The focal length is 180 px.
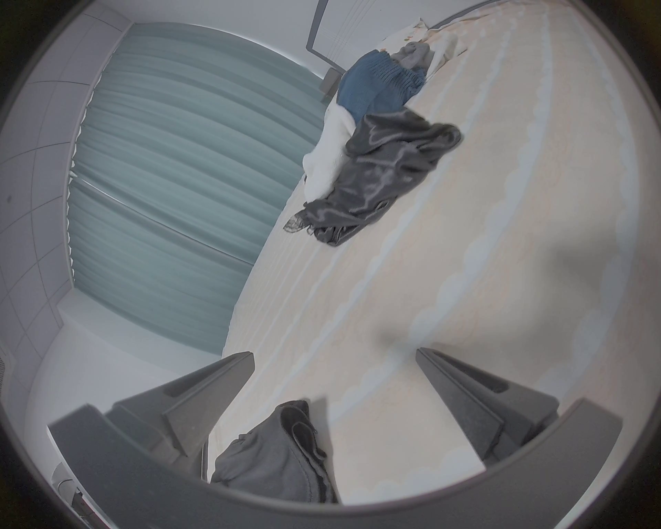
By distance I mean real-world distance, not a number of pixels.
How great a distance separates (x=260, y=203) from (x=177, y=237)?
85.9cm

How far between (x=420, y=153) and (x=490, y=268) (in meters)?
0.120

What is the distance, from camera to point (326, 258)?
0.269m

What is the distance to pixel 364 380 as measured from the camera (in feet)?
0.408

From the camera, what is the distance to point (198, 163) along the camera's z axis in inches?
42.91

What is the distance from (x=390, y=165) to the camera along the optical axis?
151mm

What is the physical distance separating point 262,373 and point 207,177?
4.978 feet

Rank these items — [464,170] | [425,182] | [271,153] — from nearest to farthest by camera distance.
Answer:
[464,170]
[425,182]
[271,153]

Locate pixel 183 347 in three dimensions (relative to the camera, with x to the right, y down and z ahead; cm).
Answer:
(-198.4, 111.1, 185.8)

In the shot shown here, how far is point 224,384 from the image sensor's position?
0.203 ft

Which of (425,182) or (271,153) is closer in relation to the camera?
(425,182)

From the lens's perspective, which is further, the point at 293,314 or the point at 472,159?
the point at 293,314

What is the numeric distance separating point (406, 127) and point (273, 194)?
143.3cm

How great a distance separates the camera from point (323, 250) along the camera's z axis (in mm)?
291

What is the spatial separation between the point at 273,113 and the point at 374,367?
1620mm

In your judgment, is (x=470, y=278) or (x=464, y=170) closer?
(x=470, y=278)

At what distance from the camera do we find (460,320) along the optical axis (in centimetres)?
8.6

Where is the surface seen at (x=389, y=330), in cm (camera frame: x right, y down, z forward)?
(4.5, 5.0, 12.7)

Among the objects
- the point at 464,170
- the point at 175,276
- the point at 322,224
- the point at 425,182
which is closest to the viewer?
the point at 464,170

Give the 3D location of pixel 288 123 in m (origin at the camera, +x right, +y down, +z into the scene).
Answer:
(-0.324, -1.092, 1.137)

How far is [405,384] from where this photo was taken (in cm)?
9.6

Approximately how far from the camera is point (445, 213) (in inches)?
4.78

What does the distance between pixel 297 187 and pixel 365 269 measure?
36.11 inches
